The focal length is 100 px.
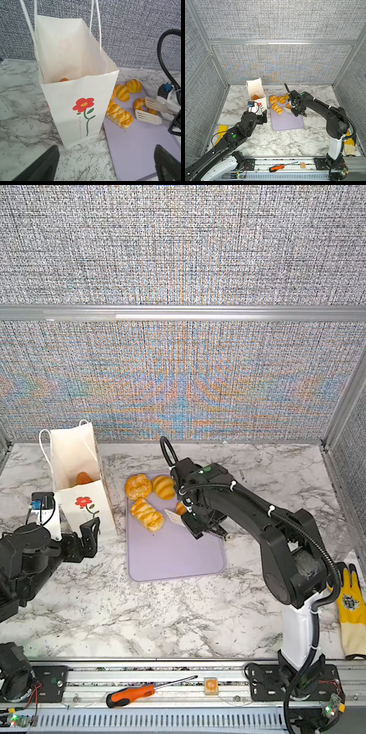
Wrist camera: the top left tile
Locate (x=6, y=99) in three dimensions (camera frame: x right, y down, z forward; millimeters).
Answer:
(-296, 31, 410)

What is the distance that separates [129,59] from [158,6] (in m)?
0.268

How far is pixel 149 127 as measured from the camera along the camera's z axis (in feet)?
1.210

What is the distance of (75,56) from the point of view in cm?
33.6

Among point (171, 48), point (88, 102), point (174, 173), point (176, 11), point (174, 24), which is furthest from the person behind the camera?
point (171, 48)

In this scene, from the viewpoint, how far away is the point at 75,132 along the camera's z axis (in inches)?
9.88

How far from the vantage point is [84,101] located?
0.578 ft

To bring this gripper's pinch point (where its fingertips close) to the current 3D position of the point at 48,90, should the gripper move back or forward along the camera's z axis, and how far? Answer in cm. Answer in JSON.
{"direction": "forward", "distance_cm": 3.9}

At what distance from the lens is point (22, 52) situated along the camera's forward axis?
0.574 metres

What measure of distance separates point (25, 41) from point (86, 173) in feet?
1.935

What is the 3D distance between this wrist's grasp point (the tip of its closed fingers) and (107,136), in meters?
0.264

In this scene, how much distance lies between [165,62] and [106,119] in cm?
59.9

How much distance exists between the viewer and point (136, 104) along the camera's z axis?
0.399m

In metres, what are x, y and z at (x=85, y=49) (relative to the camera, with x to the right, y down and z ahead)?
(-0.011, -0.113, 0.305)

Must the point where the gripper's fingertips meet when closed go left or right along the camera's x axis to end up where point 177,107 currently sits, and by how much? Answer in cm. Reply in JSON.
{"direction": "right", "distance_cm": 20.9}

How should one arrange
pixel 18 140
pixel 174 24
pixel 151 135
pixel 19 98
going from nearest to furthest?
1. pixel 18 140
2. pixel 151 135
3. pixel 19 98
4. pixel 174 24

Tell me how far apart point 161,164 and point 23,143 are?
0.364 m

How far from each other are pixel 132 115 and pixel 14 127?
411mm

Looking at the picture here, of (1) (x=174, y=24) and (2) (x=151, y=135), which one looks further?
(1) (x=174, y=24)

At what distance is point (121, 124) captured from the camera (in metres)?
0.347

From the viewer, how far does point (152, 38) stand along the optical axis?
536mm

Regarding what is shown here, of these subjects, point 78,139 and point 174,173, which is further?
point 78,139

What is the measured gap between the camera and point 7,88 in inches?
17.38

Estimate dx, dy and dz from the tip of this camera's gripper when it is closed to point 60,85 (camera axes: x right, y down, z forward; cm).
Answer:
(-5.0, -5.8, 3.9)

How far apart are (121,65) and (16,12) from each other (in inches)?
21.94

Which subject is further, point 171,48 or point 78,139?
point 171,48

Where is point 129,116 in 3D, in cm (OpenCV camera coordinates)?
(14.3, 8.7, 34.5)
